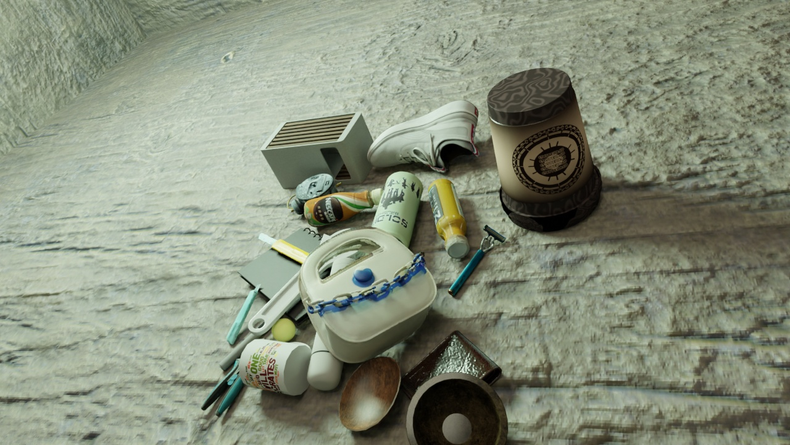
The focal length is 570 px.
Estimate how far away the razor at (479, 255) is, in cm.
94.2
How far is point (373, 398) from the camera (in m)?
0.786
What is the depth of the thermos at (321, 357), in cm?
91.0
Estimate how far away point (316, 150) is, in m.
1.259
